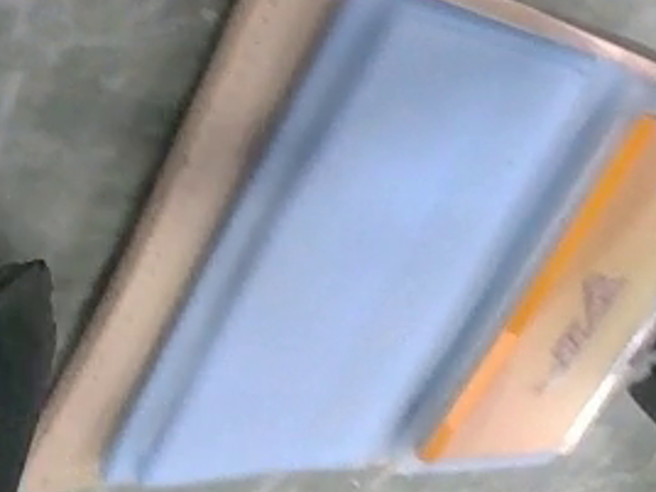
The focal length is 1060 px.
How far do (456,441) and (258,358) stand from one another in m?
0.068

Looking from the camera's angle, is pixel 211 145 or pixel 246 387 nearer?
pixel 211 145

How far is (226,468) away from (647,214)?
3.86 inches

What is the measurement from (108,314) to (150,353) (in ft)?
0.039

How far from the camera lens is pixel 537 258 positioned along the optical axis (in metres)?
0.206

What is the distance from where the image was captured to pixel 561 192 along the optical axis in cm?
19.9

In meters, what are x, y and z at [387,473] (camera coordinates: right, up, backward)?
(0.014, -0.052, -0.245)

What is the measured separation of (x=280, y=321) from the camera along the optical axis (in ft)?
0.591

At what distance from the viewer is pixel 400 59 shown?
0.522 feet

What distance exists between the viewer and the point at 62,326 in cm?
16.9

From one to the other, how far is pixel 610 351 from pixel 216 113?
132 millimetres

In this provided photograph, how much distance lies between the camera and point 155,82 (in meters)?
0.150

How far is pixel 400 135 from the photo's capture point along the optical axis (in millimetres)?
170

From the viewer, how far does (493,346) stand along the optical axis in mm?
216

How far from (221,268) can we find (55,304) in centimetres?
2.6

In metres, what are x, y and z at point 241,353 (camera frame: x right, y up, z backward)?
(-0.014, -0.018, -0.179)

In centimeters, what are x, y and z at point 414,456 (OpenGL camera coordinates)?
(1.9, -4.5, -23.1)

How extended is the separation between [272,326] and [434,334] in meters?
0.039

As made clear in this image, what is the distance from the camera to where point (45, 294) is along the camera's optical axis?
15.0cm
